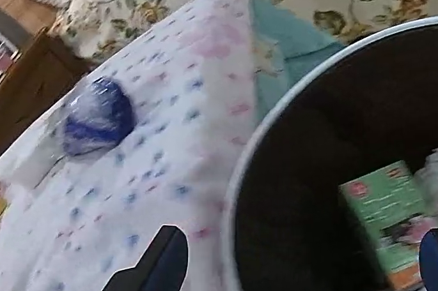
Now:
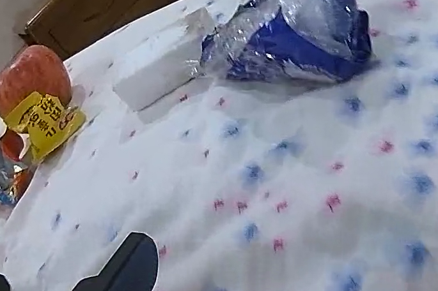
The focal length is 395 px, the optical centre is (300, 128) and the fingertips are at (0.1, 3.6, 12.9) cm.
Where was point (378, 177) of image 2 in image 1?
[118, 199]
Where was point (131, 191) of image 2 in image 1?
[27, 243]
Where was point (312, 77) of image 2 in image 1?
[101, 145]
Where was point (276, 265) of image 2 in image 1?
[79, 263]
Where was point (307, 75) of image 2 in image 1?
[97, 144]
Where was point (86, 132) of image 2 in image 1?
[7, 212]
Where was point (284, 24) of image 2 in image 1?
[72, 117]
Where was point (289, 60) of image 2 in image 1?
[85, 138]
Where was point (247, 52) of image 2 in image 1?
[67, 137]
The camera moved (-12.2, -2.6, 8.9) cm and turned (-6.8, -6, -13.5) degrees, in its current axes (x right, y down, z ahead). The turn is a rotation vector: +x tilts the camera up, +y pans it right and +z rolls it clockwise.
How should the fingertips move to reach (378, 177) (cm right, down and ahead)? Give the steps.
Match in image 1: (118, 199)
Lens distortion: too large to triangulate
Estimated depth: about 15.2 cm
Right of the camera = (x - centre x) * depth / focal length = (378 - 300) * 15.2 / 395 = 3.0 cm
Down from the camera = (y - centre y) * depth / focal length = (177 - 128) * 15.2 / 395 = 1.9 cm
Offset = (right, down, depth) - fingertips = (3.0, 1.9, 15.2) - (0.1, 3.6, 12.9) = (2.9, -1.7, 2.3) cm
Between the fingers? no
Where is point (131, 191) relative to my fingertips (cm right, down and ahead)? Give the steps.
Match in image 1: (27, 243)
Lens distortion: too large to triangulate
Estimated depth: about 21.9 cm
Right of the camera: about -10.1 cm
Down from the camera: about 3.8 cm
Offset = (right, down, depth) - fingertips = (-10.1, 3.8, 21.9) - (0.1, 3.6, 12.9) = (-10.2, 0.2, 9.0) cm
Between the fingers? no
